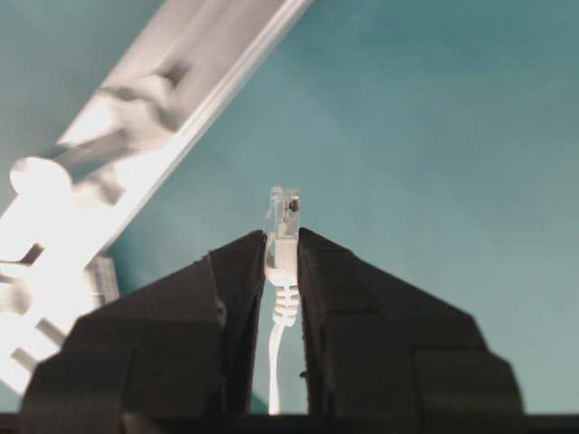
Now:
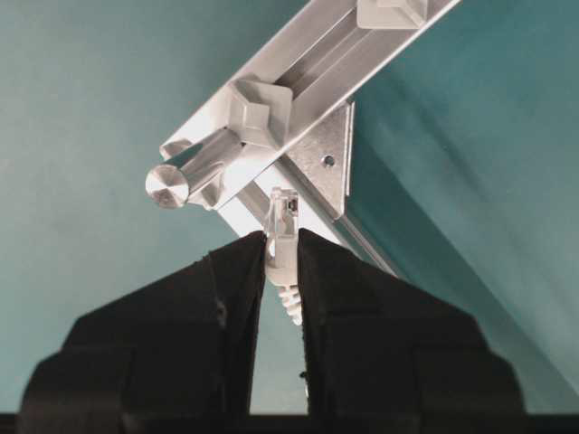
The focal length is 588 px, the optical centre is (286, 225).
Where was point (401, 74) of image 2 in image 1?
[152, 230]
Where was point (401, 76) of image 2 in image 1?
[152, 232]
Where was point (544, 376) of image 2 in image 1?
out of view
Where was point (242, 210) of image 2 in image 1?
[17, 367]
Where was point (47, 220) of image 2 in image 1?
out of view
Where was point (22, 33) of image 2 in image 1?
out of view
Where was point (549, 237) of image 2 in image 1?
[294, 355]
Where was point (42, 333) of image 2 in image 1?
out of view
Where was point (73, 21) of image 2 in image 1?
out of view
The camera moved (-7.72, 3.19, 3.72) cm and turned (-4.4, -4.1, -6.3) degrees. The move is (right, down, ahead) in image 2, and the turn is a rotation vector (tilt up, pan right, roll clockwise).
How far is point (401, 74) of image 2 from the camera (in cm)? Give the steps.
Match in image 1: (152, 230)
Lens distortion: small
With the camera's turn undone = (152, 230) rotated by (4.4, 4.1, 6.3) degrees = (198, 173)
Shift in x = 198 − 401 = -203 px
Pixels from centre = 198 − 286 = -88 px
Depth = (focal length × move right − pixels from centre × move ahead) / shift = (588 × (-7.72) − (-88) × 3.72) / (-203) = (-4539.36 − (-327.36)) / (-203) = -4212 / (-203) = 20.7 cm
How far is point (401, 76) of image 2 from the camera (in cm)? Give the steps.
Match in image 1: (152, 232)
Lens distortion: small
With the camera's turn undone = (152, 232) rotated by (4.4, 4.1, 6.3) degrees = (198, 175)
Shift in x = 198 − 401 = -203 px
Pixels from centre = 198 − 286 = -88 px
Depth = (focal length × move right − pixels from centre × move ahead) / shift = (588 × (-7.72) − (-88) × 3.72) / (-203) = (-4539.36 − (-327.36)) / (-203) = -4212 / (-203) = 20.7 cm
